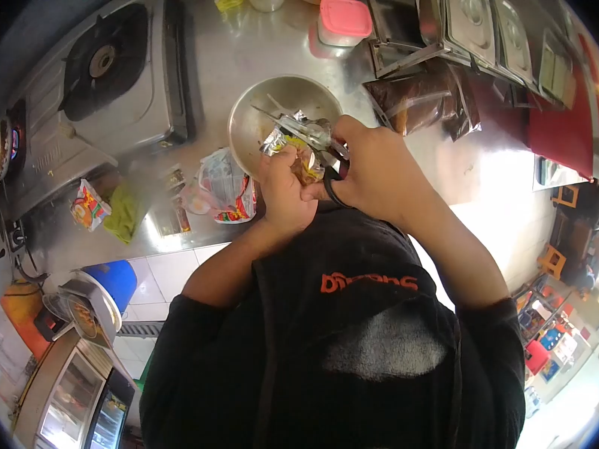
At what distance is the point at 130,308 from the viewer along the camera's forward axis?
1.400 metres

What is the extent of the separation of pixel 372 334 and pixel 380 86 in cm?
46.3

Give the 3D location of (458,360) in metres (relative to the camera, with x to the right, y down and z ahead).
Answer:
(0.149, 0.125, 0.148)

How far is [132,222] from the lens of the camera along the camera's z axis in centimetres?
41.1

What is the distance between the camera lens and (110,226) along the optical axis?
16.02 inches

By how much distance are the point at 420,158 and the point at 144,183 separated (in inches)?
27.63

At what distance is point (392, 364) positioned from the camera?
0.166 meters

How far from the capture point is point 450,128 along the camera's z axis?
435 millimetres

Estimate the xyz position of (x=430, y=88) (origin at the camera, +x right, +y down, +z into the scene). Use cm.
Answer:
(29.5, -30.8, 38.9)

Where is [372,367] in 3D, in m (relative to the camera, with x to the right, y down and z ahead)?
(0.065, 0.125, 0.167)

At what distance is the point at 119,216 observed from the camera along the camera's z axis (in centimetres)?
39.4

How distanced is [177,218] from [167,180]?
0.087 m

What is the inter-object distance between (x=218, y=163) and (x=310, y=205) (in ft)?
0.791

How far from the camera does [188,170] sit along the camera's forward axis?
42.5cm

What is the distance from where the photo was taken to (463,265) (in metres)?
0.206

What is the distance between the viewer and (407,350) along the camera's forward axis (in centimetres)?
17.2
